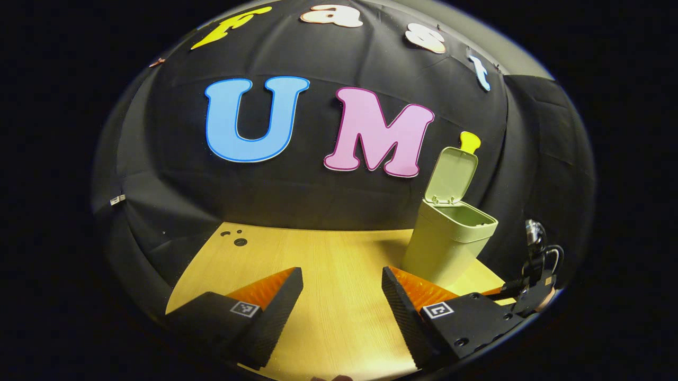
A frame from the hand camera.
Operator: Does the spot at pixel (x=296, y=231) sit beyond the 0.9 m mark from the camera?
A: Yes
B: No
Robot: B
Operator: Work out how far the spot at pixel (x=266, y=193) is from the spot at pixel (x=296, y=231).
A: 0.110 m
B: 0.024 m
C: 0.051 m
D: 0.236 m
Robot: D
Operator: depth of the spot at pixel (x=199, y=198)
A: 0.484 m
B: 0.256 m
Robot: A
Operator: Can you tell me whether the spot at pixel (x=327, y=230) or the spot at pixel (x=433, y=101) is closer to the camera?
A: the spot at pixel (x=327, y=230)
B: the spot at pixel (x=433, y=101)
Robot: B
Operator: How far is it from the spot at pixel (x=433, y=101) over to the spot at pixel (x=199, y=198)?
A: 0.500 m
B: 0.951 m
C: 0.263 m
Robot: B
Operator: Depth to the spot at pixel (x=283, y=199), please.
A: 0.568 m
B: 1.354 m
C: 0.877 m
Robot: A
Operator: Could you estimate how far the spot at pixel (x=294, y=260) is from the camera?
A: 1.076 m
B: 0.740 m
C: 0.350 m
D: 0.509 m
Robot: D
